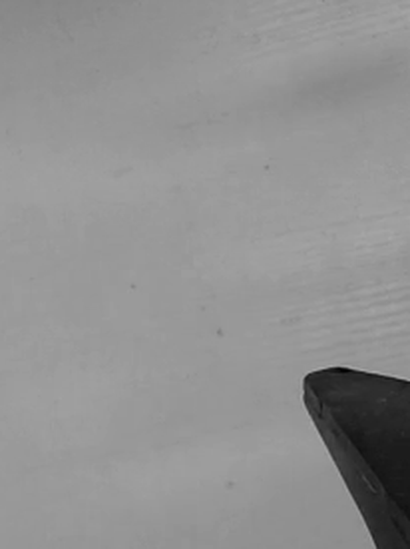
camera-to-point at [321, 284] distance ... 12.8 inches.
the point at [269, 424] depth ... 13.4 inches.
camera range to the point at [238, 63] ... 12.2 inches.
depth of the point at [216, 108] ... 12.4 inches.
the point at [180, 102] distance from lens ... 12.4 inches.
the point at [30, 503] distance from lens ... 14.4 inches.
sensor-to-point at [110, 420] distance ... 13.8 inches.
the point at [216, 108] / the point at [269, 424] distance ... 5.3 inches.
